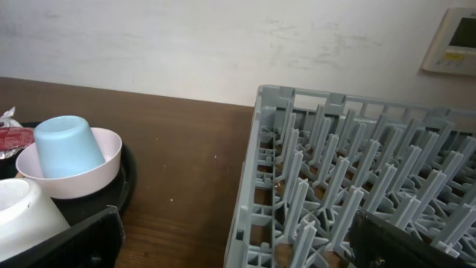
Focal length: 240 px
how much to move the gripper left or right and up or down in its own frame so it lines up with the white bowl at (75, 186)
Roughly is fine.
19 cm to the left, 10 cm down.

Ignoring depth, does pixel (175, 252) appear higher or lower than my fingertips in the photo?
Lower.

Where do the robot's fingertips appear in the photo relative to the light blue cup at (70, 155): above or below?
Below.

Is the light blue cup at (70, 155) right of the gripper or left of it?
Left.

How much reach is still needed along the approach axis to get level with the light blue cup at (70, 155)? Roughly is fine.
17 cm.

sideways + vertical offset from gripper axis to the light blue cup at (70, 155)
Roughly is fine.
20 cm to the left, 7 cm down.

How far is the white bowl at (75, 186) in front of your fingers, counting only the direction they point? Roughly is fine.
15 cm.

